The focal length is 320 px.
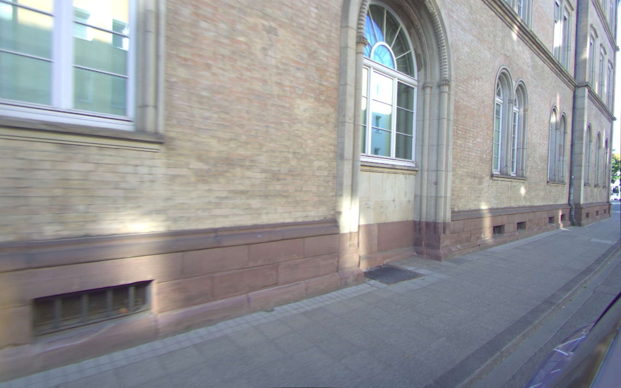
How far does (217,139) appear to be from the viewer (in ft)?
10.9

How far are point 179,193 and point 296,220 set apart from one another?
147cm

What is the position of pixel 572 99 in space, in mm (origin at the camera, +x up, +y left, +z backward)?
(3708, -11257, -13580)

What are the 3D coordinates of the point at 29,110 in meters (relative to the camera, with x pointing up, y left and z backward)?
(0.60, 2.17, -2.52)

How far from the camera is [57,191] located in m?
2.46

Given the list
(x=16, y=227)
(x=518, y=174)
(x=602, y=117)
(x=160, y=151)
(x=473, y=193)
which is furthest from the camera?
(x=602, y=117)

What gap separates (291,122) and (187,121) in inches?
50.8

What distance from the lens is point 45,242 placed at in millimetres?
2399

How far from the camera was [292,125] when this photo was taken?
3970mm

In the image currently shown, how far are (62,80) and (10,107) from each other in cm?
66

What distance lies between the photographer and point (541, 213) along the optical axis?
35.3 ft

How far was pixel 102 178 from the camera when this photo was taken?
265 centimetres

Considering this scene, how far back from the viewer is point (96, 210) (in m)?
2.62

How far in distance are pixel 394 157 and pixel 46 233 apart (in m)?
5.29

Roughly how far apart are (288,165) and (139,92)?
173cm

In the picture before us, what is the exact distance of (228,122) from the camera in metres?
3.38

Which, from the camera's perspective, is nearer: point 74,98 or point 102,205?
point 102,205

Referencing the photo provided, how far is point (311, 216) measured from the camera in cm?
416

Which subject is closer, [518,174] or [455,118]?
[455,118]

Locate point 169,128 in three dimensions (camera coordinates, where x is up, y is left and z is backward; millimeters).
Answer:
(552, 1276, -2999)

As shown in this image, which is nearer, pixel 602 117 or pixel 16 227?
pixel 16 227

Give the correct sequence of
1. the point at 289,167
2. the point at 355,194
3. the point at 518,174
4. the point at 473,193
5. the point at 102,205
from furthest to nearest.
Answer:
the point at 518,174, the point at 473,193, the point at 355,194, the point at 289,167, the point at 102,205

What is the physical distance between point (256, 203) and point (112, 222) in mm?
1415
